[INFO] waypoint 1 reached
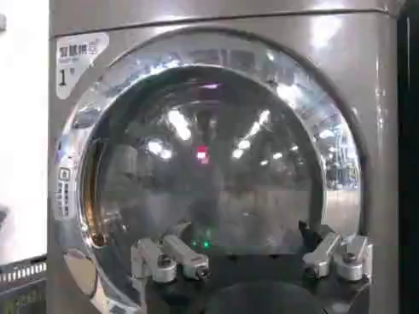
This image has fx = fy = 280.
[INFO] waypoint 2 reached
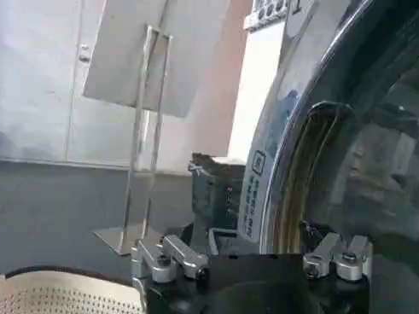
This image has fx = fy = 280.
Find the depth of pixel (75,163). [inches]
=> 112.5 inches
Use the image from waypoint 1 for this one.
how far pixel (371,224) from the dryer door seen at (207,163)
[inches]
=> 12.6 inches
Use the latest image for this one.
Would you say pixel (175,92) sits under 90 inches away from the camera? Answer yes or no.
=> yes
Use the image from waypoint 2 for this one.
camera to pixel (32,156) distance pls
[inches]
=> 107.6 inches
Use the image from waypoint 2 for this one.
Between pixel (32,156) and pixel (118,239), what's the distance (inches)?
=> 71.7 inches
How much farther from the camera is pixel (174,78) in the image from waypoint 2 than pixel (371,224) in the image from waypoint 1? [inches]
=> 36.7 inches
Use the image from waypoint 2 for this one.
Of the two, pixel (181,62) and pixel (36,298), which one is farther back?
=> pixel (181,62)
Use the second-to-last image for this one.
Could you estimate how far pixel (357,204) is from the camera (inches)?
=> 18.7 inches
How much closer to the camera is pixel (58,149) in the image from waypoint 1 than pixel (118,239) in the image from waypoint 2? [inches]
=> 32.2 inches
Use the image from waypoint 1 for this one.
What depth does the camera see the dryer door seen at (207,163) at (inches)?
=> 22.0 inches
